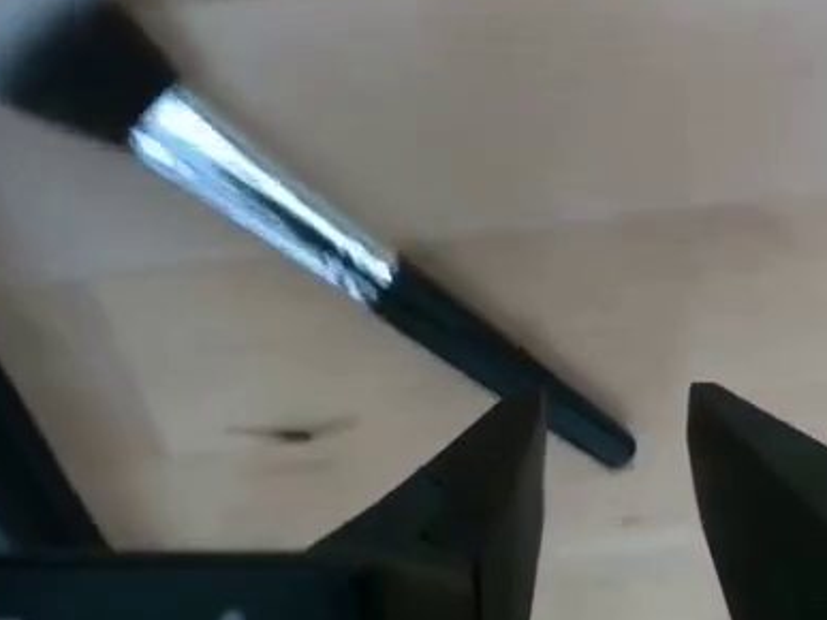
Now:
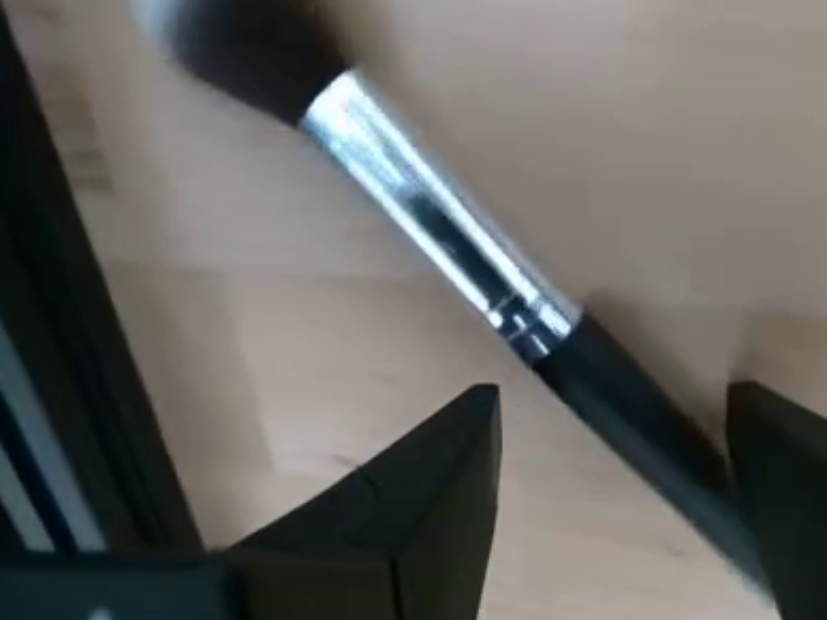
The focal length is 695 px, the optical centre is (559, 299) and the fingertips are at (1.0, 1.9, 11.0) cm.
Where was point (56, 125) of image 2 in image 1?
out of view
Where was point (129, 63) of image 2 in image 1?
out of view
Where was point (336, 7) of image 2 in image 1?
[153, 40]
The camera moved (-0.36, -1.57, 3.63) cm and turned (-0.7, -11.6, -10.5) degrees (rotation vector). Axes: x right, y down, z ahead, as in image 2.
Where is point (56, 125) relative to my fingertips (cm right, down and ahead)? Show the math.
In image 1: out of view, so can't triangulate
Depth by eye: about 11.2 cm
Right of the camera = (x - centre x) * depth / focal length = (56 - 559) * 11.2 / 695 = -8.1 cm
Down from the camera = (y - centre y) * depth / focal length = (125 - 299) * 11.2 / 695 = -2.8 cm
From the fingertips = (right, down, depth) - fingertips = (-8.1, -2.8, 11.2) - (1.0, 1.9, 11.0) = (-9.1, -4.7, 0.2) cm
Between the fingers? no
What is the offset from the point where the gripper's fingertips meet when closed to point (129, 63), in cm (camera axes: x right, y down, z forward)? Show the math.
In image 1: out of view, so can't triangulate
Depth by eye: about 10.4 cm
Right of the camera = (x - centre x) * depth / focal length = (129 - 559) * 10.4 / 695 = -6.4 cm
Down from the camera = (y - centre y) * depth / focal length = (63 - 299) * 10.4 / 695 = -3.5 cm
From the fingertips = (right, down, depth) - fingertips = (-6.4, -3.5, 10.4) - (1.0, 1.9, 11.0) = (-7.4, -5.4, -0.6) cm
Between the fingers? no
